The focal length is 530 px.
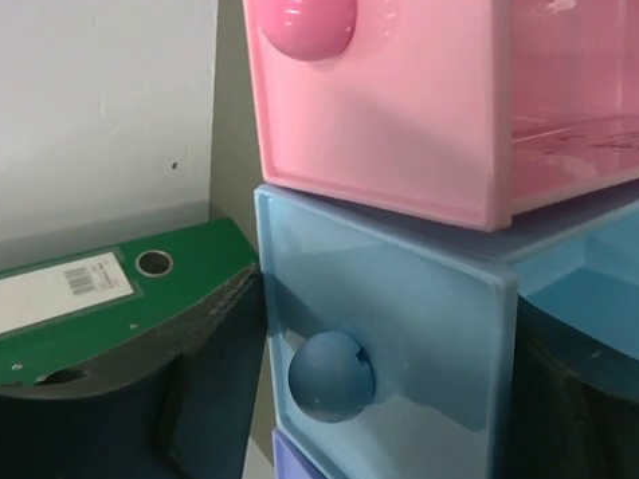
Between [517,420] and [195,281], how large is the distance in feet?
1.280

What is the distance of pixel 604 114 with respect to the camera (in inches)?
7.97

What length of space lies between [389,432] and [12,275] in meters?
0.390

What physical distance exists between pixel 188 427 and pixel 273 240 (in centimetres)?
5.6

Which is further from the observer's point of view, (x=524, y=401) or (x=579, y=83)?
(x=579, y=83)

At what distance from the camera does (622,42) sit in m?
0.201

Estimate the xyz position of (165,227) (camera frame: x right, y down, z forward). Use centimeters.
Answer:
(-15.4, -1.3, 54.2)

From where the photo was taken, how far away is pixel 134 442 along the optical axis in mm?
67

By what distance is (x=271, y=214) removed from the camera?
0.423 ft

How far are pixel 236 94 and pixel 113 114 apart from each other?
10.4cm

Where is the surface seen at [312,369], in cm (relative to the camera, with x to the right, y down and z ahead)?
(-0.1, 2.8, 11.4)

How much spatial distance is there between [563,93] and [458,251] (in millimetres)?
141

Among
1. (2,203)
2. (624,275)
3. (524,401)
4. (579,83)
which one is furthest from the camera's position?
(2,203)

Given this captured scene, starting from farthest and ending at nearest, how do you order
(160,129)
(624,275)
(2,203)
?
(160,129), (2,203), (624,275)

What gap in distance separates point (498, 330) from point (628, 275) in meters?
0.168

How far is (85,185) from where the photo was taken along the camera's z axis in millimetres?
470

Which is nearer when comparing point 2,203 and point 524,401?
point 524,401

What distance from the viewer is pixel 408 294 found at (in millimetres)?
96

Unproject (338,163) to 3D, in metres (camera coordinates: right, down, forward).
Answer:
(0.004, -0.015, 0.105)

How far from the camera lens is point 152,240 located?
0.475 meters

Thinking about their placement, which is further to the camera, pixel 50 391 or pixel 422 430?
pixel 422 430

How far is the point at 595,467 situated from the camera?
2.41 inches

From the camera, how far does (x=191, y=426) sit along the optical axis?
3.40 inches
